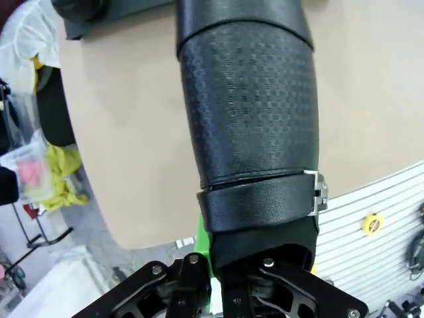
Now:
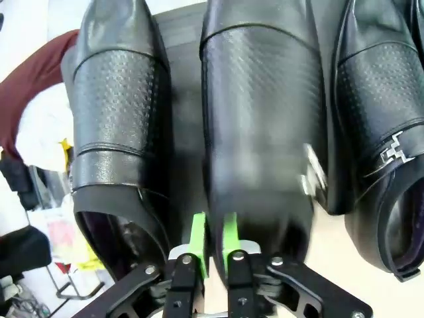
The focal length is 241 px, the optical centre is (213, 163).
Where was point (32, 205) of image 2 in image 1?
[4, 148]
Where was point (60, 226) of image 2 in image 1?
[29, 164]
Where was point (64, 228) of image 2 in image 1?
[32, 165]
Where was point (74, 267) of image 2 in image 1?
[42, 209]
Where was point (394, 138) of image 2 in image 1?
out of view
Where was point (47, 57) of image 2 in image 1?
out of view
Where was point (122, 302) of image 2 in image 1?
on the gripper
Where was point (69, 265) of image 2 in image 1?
[37, 209]
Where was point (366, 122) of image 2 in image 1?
out of view
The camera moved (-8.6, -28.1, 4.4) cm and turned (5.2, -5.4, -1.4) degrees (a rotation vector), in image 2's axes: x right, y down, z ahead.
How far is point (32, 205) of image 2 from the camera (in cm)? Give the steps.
Same point in image 1: (4, 148)
Lens distortion: too large to triangulate
Estimated depth: about 118.6 cm
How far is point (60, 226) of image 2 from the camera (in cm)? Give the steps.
Same point in image 1: (29, 164)
Lens distortion: too large to triangulate
Estimated depth: about 116.2 cm
